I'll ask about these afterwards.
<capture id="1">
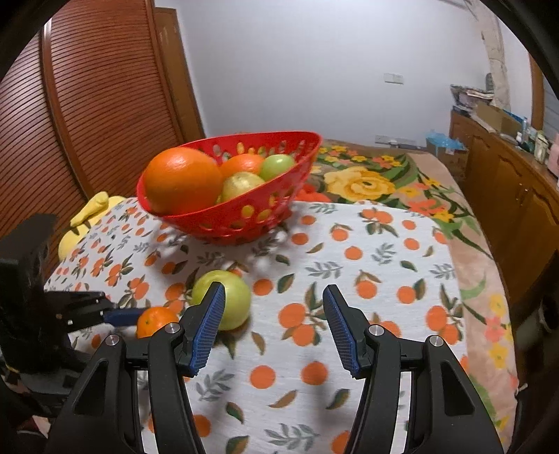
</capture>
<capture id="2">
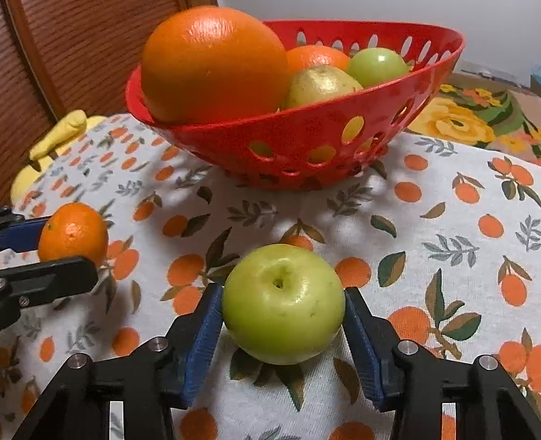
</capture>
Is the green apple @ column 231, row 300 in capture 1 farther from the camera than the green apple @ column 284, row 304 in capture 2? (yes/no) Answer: yes
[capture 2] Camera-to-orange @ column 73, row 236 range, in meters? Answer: 0.110 m
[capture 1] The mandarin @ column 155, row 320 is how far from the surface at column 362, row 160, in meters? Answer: 1.113 m
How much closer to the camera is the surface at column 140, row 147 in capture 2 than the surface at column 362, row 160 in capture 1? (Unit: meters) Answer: 0.694 m
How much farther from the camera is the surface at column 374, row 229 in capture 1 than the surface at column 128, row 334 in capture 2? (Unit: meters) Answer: 0.098 m
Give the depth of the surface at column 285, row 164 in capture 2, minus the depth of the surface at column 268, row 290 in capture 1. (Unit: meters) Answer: -0.064 m
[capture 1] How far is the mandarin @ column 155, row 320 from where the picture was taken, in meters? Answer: 0.148 m
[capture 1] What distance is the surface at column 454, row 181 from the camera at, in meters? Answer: 0.779 m
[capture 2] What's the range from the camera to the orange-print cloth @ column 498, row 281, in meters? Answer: 0.125 m
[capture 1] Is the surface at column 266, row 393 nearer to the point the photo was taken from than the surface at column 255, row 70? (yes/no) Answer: yes
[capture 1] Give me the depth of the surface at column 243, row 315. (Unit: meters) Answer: 0.162 m
